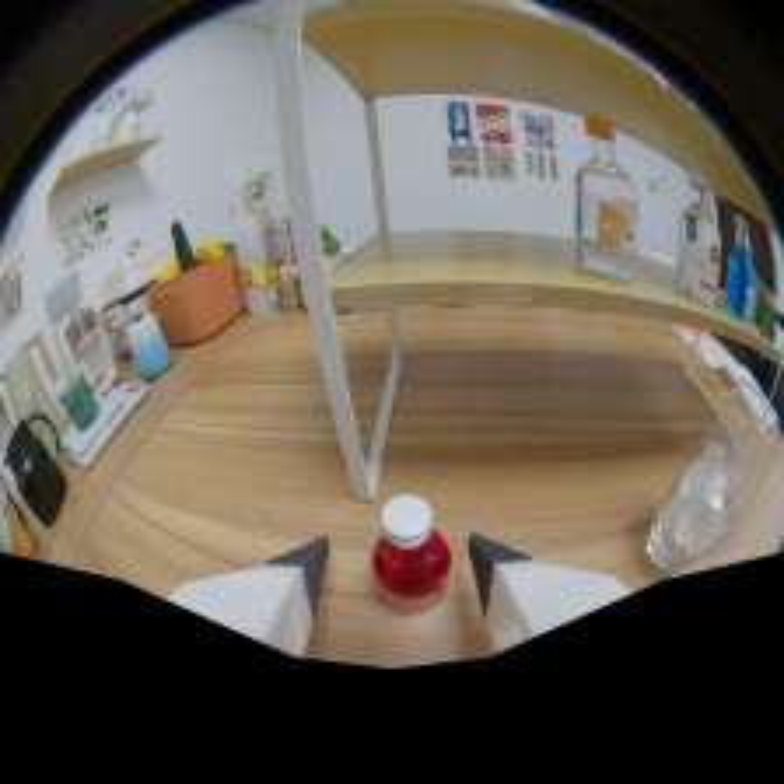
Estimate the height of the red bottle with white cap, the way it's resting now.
98 mm

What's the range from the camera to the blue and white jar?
401 mm

